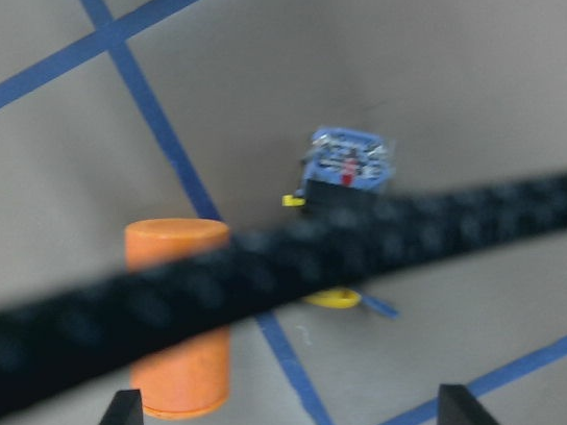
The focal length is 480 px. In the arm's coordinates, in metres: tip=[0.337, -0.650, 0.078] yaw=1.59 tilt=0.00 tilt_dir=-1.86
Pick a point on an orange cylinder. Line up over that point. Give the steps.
Orange cylinder: at (181, 379)
Going straight down, the gripper lands at: (275, 320)
Gap right in the image ~ -0.041 m
Gap up in the image ~ -0.011 m
Image right, in the arm's axes = (cos(yaw), sin(yaw)) = (cos(1.59), sin(1.59)) = (-0.019, 1.000)
Image up, in the arm's axes = (-sin(yaw), cos(yaw)) = (-1.000, -0.019)
Move = gap right * image right + gap up * image up = -0.041 * (-0.019, 1.000) + (-0.011) * (-1.000, -0.019) = (0.012, -0.041) m
New position = tip + move = (0.337, -0.650) + (0.012, -0.041) = (0.349, -0.691) m
Length of the move = sqrt(0.012**2 + (-0.041)**2) = 0.043 m
Lined up already (within 0.02 m)? 0.043 >= 0.02, so no
